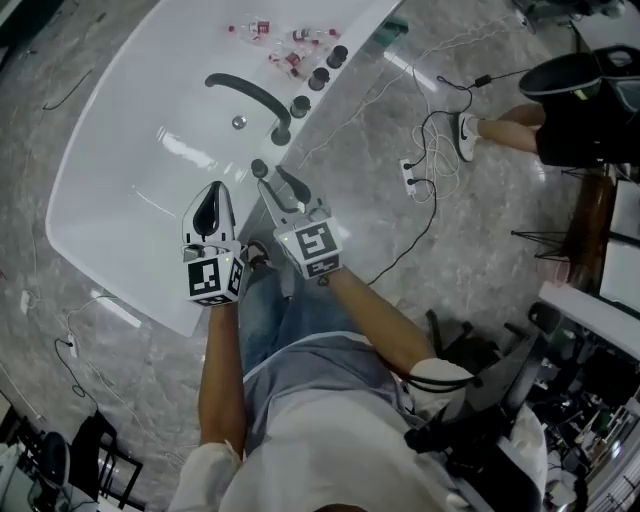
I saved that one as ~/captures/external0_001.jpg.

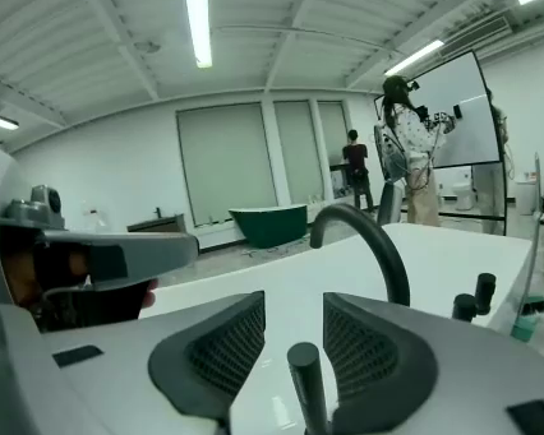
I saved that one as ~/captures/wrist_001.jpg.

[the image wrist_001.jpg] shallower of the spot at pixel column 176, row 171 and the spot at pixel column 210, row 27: spot at pixel column 210, row 27
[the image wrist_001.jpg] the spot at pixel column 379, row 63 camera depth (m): 2.89
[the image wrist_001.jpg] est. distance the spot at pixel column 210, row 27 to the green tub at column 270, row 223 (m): 3.32
